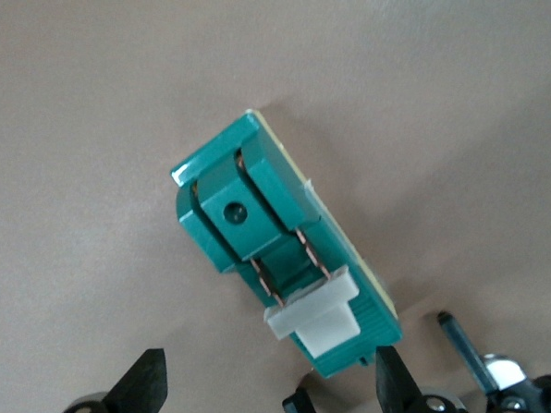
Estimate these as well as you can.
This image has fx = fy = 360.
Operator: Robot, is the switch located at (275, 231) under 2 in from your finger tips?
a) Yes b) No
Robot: b
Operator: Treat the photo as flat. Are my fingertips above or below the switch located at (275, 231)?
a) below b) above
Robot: a
